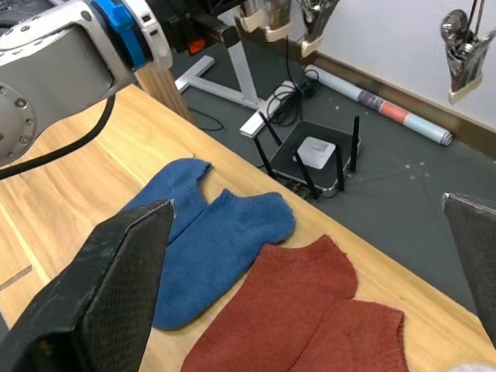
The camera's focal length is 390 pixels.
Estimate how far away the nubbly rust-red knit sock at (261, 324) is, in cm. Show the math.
Real size ≈ 7.4 cm
Endpoints: (232, 299), (298, 357)
Apparent size = √((298 − 232)² + (357 − 299)²) = 88 px
Depth = focal length × real size / apparent size = 390 × 7.4 / 88 = 32.8 cm
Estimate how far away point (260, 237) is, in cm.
38.6
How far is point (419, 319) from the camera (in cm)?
32.7
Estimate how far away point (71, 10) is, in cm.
22.2
